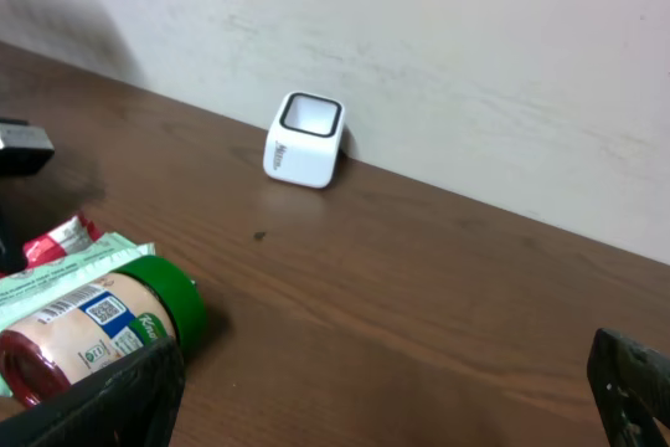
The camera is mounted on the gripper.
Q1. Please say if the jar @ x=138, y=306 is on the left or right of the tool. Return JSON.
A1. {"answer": "left"}

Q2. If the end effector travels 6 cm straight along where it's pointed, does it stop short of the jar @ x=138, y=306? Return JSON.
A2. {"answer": true}

